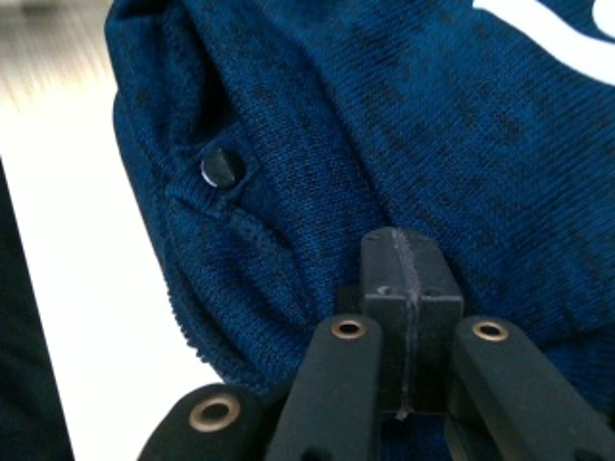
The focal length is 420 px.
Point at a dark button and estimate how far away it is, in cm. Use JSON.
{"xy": [221, 166], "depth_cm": 15.4}
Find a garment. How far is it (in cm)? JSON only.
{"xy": [510, 171], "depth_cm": 12.3}
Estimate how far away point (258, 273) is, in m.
0.134
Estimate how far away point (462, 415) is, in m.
0.068
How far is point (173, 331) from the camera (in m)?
0.142
